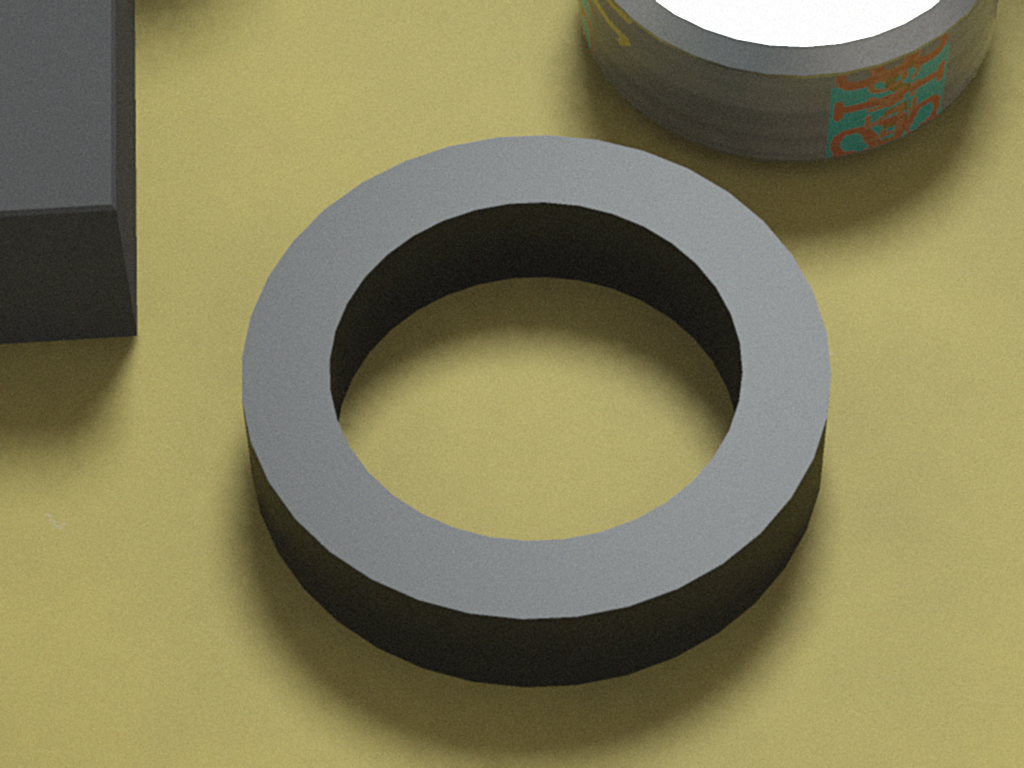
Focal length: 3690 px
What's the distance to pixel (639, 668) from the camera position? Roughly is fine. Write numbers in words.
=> sixty-seven centimetres
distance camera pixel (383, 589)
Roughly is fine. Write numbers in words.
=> sixty-five centimetres
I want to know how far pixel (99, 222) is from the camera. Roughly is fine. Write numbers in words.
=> sixty-eight centimetres
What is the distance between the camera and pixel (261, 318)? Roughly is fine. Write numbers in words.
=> sixty-nine centimetres
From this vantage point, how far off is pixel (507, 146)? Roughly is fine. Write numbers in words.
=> seventy-one centimetres
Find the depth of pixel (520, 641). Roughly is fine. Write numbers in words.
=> sixty-five centimetres
